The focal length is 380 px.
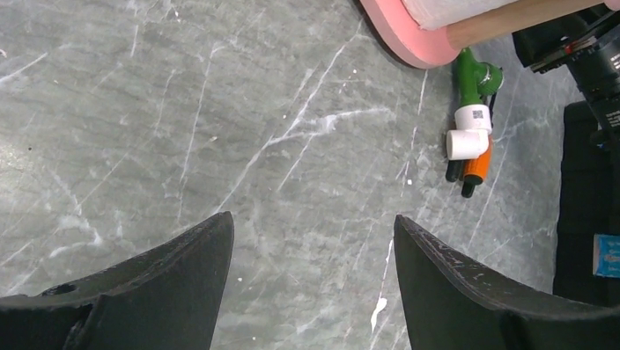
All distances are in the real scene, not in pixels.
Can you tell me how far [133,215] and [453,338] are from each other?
201mm

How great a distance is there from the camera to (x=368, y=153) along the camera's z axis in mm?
357

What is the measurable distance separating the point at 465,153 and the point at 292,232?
0.753 ft

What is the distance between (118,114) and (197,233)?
14.1 centimetres

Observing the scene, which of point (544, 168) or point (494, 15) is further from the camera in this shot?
point (544, 168)

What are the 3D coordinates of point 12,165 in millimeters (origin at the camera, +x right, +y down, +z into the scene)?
(-147, -5, 194)

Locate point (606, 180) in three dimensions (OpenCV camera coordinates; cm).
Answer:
(50.2, 1.0, 61.3)

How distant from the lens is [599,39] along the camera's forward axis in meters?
0.36

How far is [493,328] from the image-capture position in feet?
0.19

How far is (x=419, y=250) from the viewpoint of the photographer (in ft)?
0.35

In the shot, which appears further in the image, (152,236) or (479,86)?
(479,86)

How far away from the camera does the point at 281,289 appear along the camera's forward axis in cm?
28.8

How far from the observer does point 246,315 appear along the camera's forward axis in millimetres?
268

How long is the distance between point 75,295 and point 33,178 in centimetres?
16.2

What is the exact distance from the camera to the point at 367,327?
34.3 centimetres

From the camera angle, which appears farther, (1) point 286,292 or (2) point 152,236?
(1) point 286,292

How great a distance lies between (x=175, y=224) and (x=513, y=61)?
22.41 inches

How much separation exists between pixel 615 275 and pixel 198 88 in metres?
0.65

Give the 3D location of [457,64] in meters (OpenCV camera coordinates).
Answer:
(0.178, -0.133, 0.449)

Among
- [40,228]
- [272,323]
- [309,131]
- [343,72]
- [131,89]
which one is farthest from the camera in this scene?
[343,72]

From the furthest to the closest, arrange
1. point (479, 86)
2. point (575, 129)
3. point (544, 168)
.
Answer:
1. point (575, 129)
2. point (544, 168)
3. point (479, 86)

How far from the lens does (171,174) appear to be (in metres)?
0.24

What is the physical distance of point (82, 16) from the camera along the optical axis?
0.22 metres
